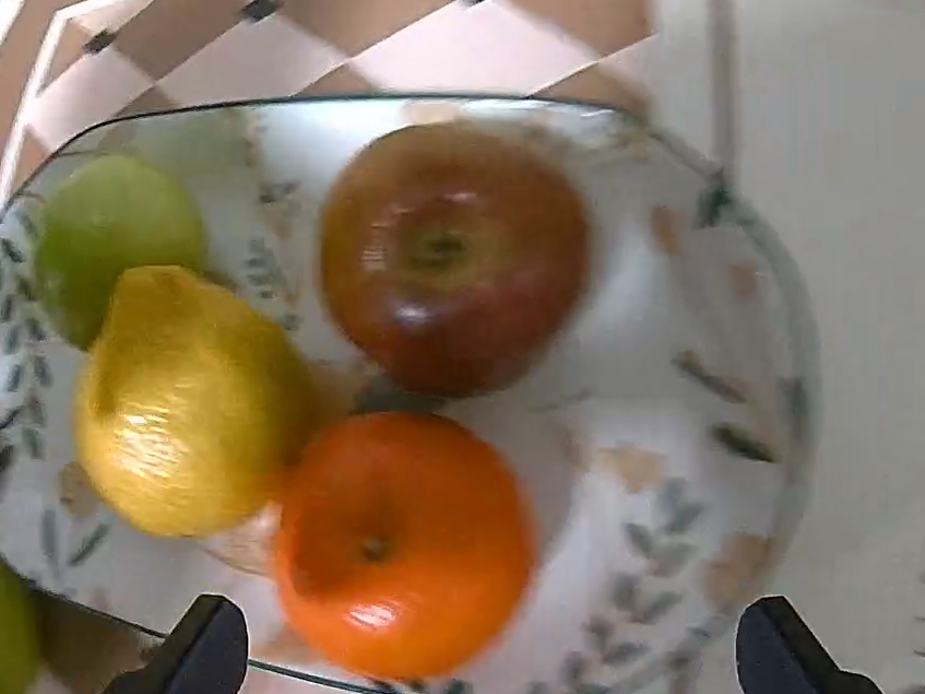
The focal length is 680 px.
Say the yellow lemon is blown rightward. Does it drift toward the middle or the edge of the image?
[A] the middle
[B] the edge
[A]
Trimming a strip off just one side edge, which side, right or left, would you crop to cut out the red apple near (x=454, y=257) but keep the yellow lemon?
[A] right
[B] left
[A]
Printed on a clear overhead transparency and flipped over, which side of the red apple near (x=454, y=257) would the green apple near (x=110, y=233) show up on, left or right?
[A] left
[B] right
[B]
Imagine a barrier running down the right edge of the frame. Which would be nearer to it sideways, the green apple near (x=110, y=233) or the orange near (x=400, y=539)?
[A] the green apple
[B] the orange
[B]
Sorting the green apple near (x=110, y=233) and the yellow lemon by pixel row counted from the top, largest first, which ends up first in the list: the green apple near (x=110, y=233) or the yellow lemon?
[A] the yellow lemon
[B] the green apple
[A]
